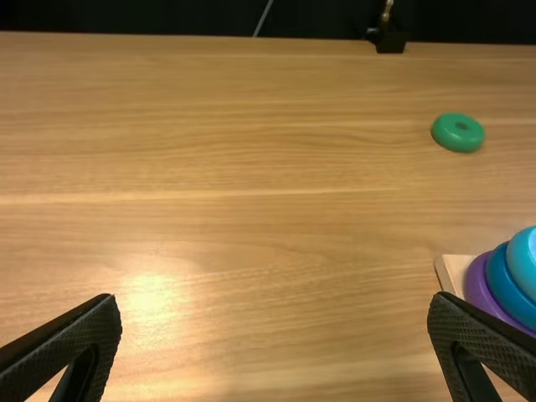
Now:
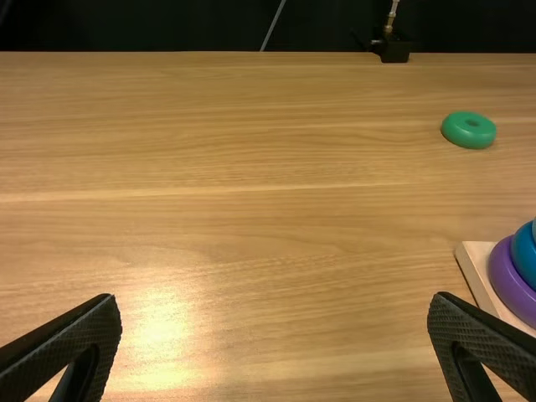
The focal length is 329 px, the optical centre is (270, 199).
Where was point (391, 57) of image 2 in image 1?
[387, 47]
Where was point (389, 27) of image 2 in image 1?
[386, 15]
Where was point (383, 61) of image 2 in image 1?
[378, 51]
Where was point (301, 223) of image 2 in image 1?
[290, 230]
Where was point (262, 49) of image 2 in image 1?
[256, 34]
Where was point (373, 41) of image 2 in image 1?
[369, 29]
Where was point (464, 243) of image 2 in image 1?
[443, 256]
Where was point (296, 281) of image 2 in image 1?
[283, 291]
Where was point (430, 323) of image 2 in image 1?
on the gripper
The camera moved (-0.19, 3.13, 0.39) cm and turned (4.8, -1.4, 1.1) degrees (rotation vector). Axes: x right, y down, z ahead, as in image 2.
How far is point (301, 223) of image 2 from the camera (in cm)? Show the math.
Match in image 1: (290, 230)
Lens distortion: small
With the camera's turn undone = (290, 230) rotated by (-4.8, 1.4, -1.1) degrees = (299, 258)
Disparity in y = 258 - 223 = 35 px
Pixels from centre = 258 - 199 = 59 px
Depth = (focal length · move down - pixels from centre · move ahead) / disparity = (329 · 3.13 - 59 · 0.39) / 35 = (1029.77 - 23.01) / 35 = 1006.76 / 35 = 28.8 cm
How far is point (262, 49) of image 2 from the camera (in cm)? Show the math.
Match in image 1: (256, 34)
Lens distortion: small
With the camera's turn undone = (256, 34) rotated by (-4.8, 1.4, -1.1) degrees = (262, 68)
Disparity in y = 68 - 49 = 19 px
Pixels from centre = 68 - 199 = -131 px
Depth = (focal length · move down - pixels from centre · move ahead) / disparity = (329 · 3.13 - (-131) · 0.39) / 19 = (1029.77 - (-51.09)) / 19 = 1080.86 / 19 = 56.9 cm
